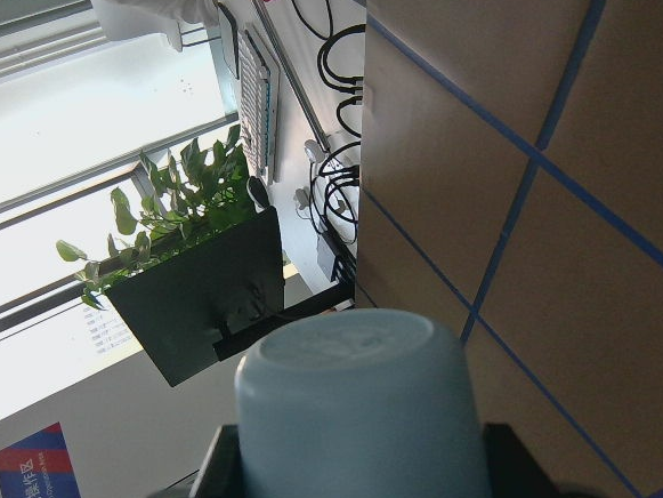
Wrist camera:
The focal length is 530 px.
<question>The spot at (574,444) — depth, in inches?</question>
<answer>21.4 in</answer>
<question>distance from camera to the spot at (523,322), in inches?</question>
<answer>20.9 in</answer>
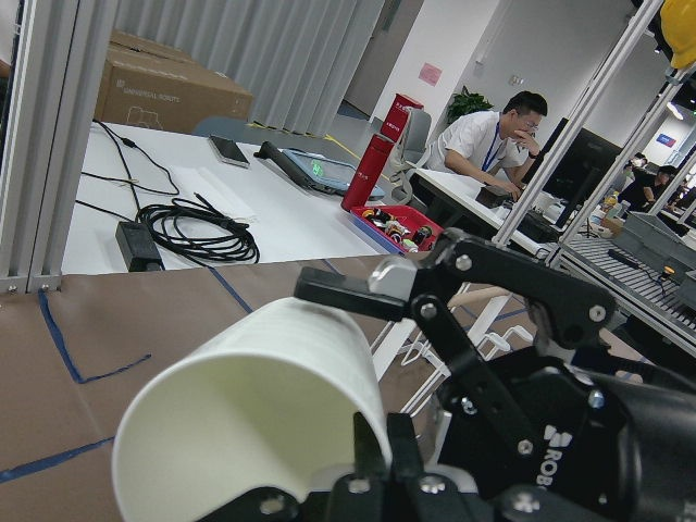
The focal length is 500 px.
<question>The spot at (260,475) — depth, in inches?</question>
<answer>7.3 in</answer>
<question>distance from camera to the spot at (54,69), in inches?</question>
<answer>16.9 in</answer>
